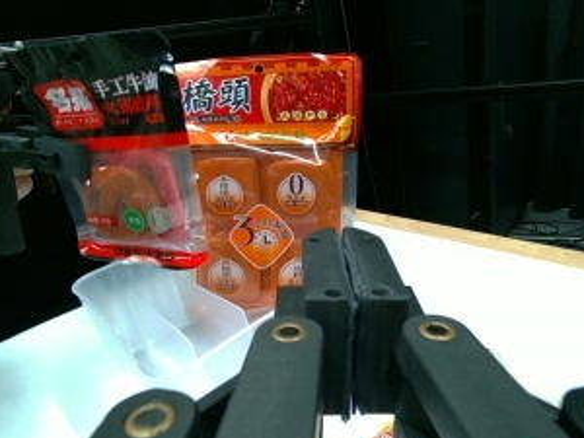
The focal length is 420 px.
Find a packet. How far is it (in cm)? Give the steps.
Location: (98, 94)
Edge pixels: (85, 35), (129, 259)
Size in the image = √((129 − 85)² + (259 − 35)²) = 228 px
Real size ≈ 14.6 cm
Distance from the camera = focal length × real size ÷ size in the image = 420 × 14.6 ÷ 228 = 26.9 cm
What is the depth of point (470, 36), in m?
1.427
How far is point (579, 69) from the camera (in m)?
1.785
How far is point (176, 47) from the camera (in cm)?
121.3
